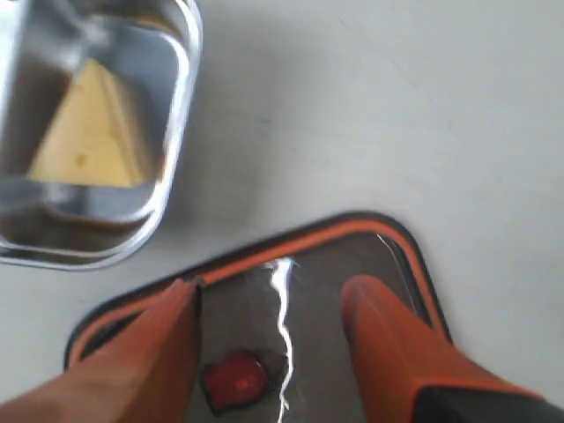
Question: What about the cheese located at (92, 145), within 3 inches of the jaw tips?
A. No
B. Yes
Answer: A

